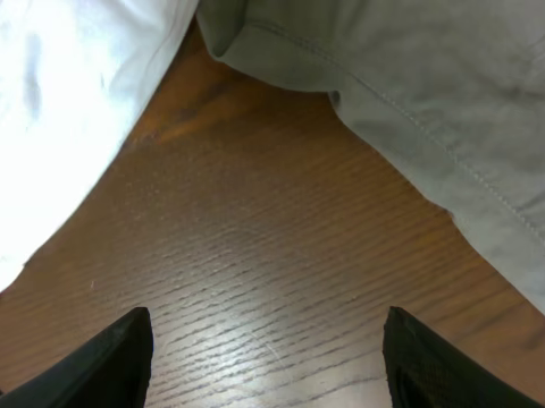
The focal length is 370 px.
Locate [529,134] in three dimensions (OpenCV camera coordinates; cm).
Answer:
(12.9, -3.5, 18.5)

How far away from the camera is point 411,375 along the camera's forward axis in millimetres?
79

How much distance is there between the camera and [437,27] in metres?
0.182

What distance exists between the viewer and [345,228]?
0.196 metres

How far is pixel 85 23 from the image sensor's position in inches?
7.10

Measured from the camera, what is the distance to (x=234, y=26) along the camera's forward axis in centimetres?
18.2

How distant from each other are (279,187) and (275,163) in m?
0.013

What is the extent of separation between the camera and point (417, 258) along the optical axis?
7.83 inches

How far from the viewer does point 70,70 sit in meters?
0.183

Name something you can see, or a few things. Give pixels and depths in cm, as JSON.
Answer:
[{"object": "white shirt", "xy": [9, 135], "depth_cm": 18.6}, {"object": "khaki garment", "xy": [475, 113], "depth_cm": 18.8}]

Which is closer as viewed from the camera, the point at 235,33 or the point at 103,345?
the point at 103,345

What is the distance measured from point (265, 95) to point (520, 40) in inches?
5.06

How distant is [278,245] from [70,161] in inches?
4.61

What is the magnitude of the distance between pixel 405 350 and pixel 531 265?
0.162 meters

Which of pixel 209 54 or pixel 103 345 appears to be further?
pixel 209 54

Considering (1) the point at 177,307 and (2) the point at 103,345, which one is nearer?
(2) the point at 103,345

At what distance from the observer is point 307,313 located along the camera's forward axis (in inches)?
7.96

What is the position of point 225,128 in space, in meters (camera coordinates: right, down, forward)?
(-0.024, -0.039, 0.189)
